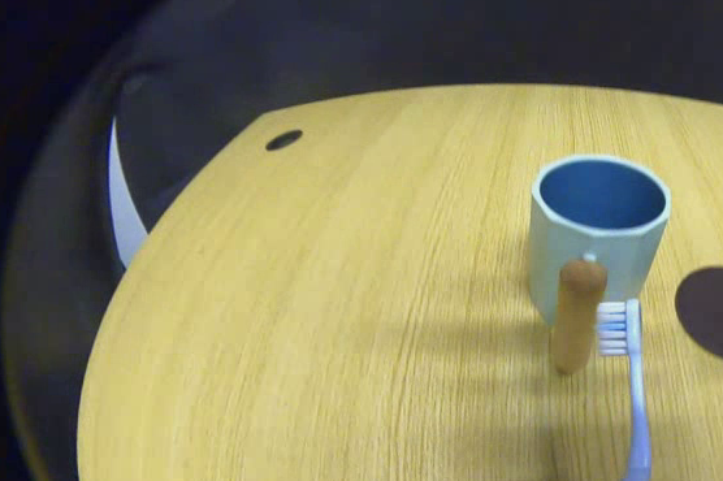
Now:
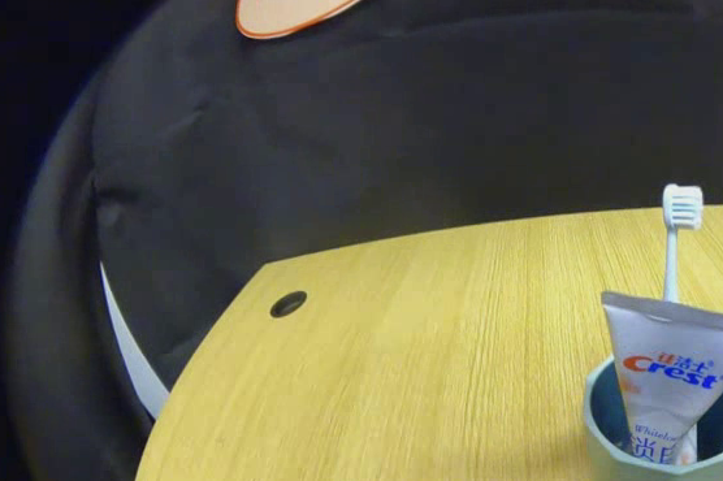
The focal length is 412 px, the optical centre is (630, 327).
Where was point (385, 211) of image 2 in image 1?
[390, 67]
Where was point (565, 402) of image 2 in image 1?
[518, 230]
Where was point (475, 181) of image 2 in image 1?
[478, 48]
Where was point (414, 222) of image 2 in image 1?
[413, 79]
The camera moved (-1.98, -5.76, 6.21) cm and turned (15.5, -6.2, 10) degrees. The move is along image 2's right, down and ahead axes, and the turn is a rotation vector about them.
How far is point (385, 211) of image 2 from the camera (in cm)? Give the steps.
In image 1: (390, 67)
Lens distortion: too large to triangulate
Depth by eye ~ 47.2 cm
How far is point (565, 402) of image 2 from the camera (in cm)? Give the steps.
In image 1: (518, 230)
Lens distortion: too large to triangulate
Depth by eye ~ 30.3 cm
